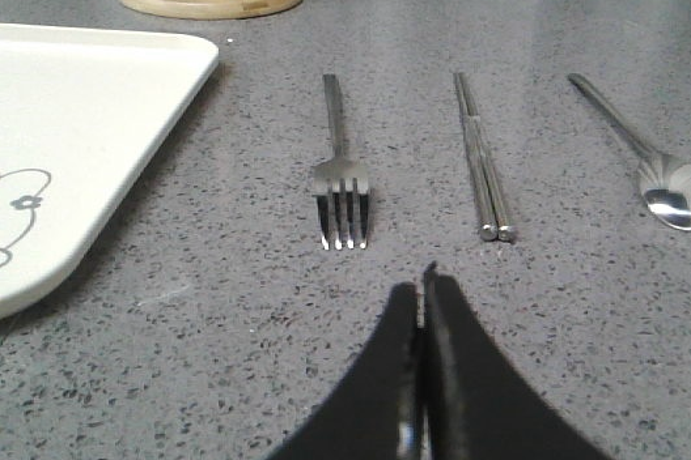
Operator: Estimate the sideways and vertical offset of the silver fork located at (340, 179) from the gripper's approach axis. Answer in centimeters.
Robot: 3.7 cm to the left, then 4.2 cm down
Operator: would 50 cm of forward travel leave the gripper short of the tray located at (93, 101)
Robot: no
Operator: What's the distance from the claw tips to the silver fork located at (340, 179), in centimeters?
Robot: 17.7 cm
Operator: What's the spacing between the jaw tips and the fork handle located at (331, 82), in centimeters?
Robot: 29.7 cm
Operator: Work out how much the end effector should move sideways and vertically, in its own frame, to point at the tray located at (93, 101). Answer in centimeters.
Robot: 17.9 cm to the left, then 2.7 cm down
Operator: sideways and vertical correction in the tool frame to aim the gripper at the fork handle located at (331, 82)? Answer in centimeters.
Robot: 5.6 cm to the left, then 2.9 cm down
